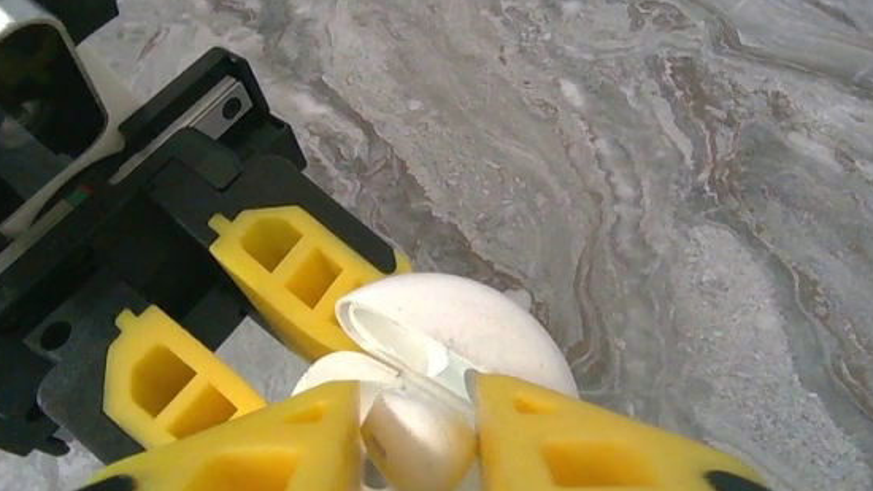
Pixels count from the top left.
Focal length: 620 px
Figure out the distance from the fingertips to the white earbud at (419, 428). It's 0.005 m.
